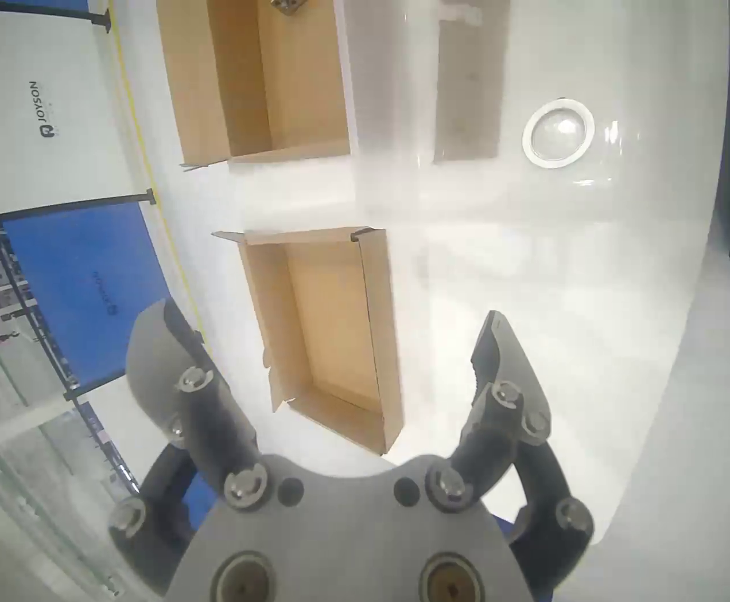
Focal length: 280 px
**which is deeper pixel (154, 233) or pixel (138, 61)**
Pixel (154, 233).

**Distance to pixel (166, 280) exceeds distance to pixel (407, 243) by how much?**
2.34 m.

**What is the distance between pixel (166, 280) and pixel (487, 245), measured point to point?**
3.22 m.

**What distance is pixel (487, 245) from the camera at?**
0.28 m.

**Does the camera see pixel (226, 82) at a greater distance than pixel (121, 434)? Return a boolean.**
False

